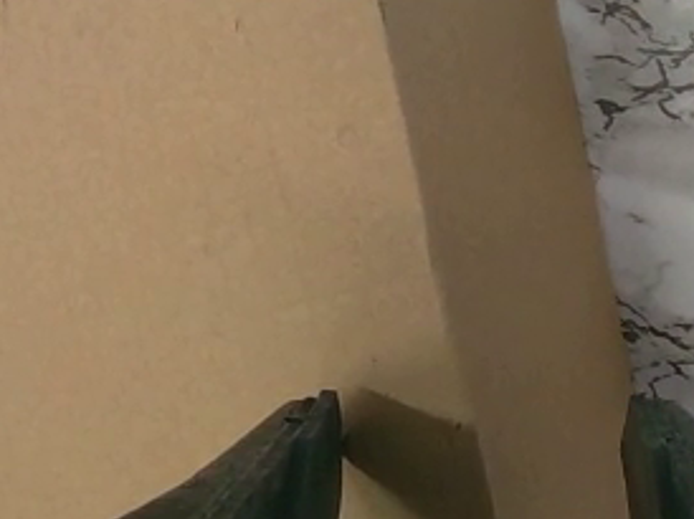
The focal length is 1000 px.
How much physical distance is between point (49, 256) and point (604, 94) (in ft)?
0.347

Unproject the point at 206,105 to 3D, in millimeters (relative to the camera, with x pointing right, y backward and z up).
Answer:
(-21, -160, 24)

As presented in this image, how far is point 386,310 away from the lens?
0.144 m

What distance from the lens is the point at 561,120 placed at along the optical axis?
0.588 ft

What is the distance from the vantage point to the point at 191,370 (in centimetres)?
17.2

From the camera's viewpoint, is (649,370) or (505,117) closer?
(505,117)

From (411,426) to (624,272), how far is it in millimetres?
66

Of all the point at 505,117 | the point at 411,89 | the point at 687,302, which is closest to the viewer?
the point at 411,89

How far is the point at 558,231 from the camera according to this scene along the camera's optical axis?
169mm

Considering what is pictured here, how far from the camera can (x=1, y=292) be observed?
0.200 m

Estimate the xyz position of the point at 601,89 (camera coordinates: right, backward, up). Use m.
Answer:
(0.048, -0.185, 0.032)

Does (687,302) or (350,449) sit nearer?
(350,449)

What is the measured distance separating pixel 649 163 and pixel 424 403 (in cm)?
7.2

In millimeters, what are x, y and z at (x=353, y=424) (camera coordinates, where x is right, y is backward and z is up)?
(1, -152, -25)

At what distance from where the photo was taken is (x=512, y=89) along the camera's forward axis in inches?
6.47

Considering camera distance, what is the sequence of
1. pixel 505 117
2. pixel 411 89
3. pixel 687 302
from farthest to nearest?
pixel 687 302, pixel 505 117, pixel 411 89

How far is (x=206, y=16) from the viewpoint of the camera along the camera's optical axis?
0.157 m

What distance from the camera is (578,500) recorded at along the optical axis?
0.157 metres

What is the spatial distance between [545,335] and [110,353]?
0.253ft

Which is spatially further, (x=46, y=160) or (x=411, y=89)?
(x=46, y=160)

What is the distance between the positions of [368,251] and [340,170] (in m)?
0.012

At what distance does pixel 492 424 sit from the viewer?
14.3 centimetres

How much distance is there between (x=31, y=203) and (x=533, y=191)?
0.296ft
